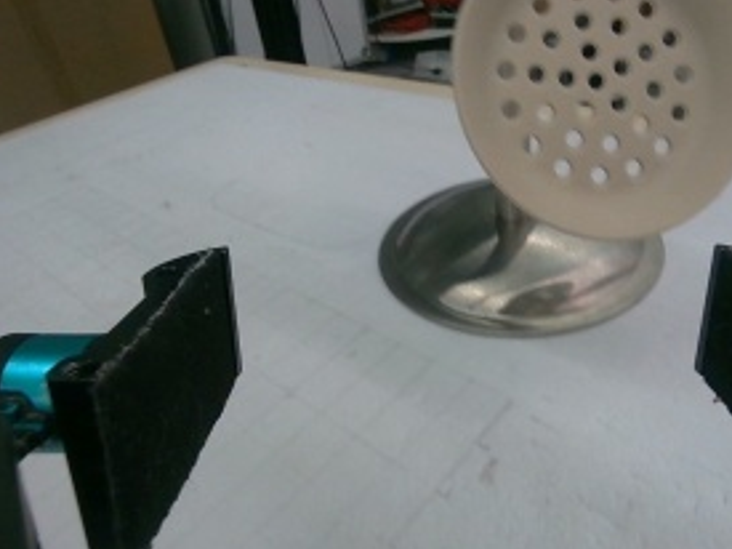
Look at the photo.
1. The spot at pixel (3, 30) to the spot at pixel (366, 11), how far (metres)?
1.594 metres
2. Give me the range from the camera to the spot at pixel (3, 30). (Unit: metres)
1.687 metres
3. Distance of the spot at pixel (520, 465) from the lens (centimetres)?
20.0 centimetres
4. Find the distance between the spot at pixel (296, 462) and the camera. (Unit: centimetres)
21.8 centimetres
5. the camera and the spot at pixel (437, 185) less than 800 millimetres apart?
yep
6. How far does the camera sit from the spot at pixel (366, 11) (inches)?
108.7 inches
